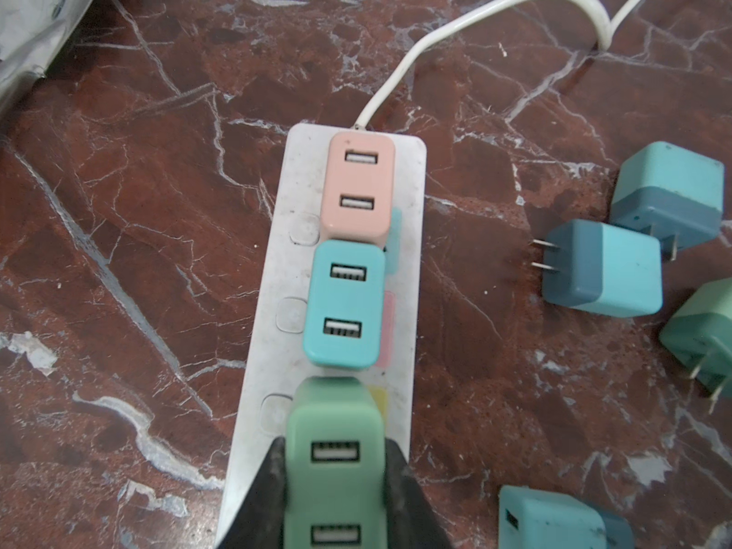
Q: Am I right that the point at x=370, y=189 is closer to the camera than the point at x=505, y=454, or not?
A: yes
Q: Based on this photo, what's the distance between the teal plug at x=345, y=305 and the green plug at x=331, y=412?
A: Roughly 3.4 cm in a straight line.
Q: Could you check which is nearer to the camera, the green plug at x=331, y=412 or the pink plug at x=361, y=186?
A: The green plug is the nearer one.
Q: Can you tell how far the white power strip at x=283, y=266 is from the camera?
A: I'd say 15.1 cm.
